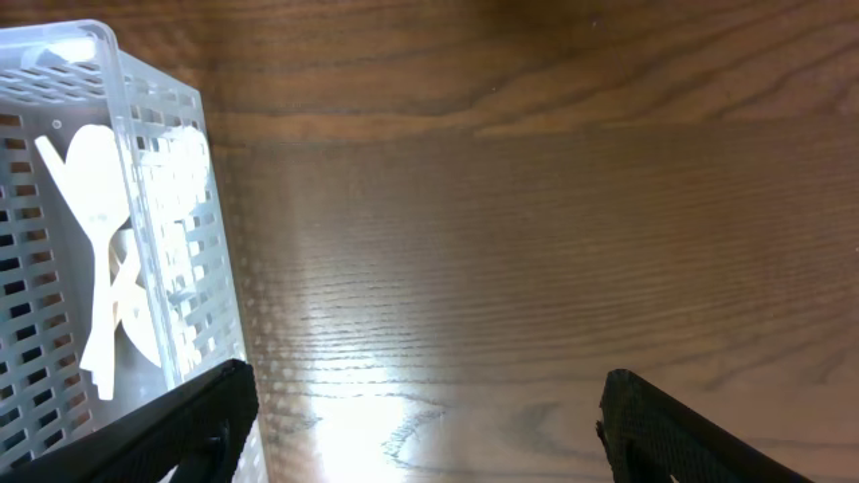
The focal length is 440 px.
**If the camera swivels sideways, in which direction, right or left, is the container at column 75, row 82 lost before it is ever centred? Return JSON.**
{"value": "right"}

**To hold on to the container at column 75, row 82 for as long as possible while panning, which way should the camera go, left or right? Return JSON.**
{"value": "left"}

